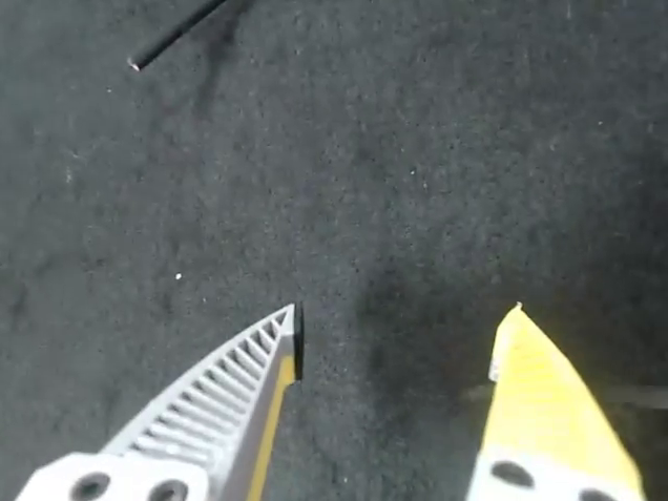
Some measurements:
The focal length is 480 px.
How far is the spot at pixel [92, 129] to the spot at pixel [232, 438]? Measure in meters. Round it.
Approx. 0.15 m.
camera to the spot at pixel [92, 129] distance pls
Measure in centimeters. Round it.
Approx. 18 cm.
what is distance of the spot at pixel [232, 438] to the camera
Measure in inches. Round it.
Approx. 3 in.
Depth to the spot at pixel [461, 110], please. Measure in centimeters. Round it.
Approx. 14 cm.
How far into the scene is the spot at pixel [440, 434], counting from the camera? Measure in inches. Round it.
Approx. 5 in.
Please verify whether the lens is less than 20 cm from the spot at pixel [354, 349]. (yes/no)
Yes.
